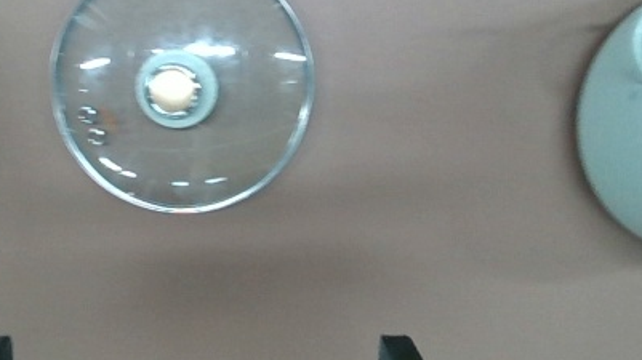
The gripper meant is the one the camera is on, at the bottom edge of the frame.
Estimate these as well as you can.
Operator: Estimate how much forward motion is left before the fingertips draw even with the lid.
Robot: 14.7 inches
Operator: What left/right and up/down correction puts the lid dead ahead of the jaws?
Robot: 1.4 inches to the left / 2.8 inches up
